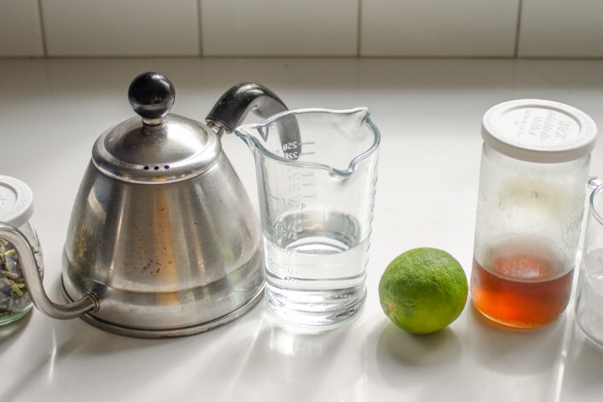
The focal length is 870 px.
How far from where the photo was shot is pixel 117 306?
76 cm

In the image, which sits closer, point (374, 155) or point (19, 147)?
point (374, 155)

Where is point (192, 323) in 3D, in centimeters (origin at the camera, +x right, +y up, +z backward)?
(-10, -11, -77)

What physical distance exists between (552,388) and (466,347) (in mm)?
82

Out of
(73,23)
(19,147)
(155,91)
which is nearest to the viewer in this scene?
(155,91)

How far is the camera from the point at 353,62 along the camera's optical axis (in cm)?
127

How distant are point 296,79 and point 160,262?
0.54m

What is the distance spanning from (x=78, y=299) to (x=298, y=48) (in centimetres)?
62

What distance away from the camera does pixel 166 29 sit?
1.26 m

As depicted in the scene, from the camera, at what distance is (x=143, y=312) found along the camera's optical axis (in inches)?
29.9

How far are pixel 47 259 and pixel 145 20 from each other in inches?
19.4

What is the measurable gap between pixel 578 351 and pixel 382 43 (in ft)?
2.13

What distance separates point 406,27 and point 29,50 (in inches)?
21.4

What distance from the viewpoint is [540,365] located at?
735 millimetres

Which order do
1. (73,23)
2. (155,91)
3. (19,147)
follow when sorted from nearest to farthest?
(155,91) → (19,147) → (73,23)

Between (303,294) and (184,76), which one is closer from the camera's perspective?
(303,294)

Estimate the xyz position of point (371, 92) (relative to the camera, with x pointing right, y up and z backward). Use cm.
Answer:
(9, 15, -119)

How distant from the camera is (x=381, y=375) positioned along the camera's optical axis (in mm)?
728

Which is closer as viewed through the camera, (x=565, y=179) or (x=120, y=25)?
(x=565, y=179)

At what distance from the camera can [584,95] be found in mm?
1181

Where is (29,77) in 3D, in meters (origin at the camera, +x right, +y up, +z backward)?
(-0.38, 0.17, -1.23)

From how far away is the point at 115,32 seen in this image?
1.26 m

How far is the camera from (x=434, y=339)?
0.77 meters
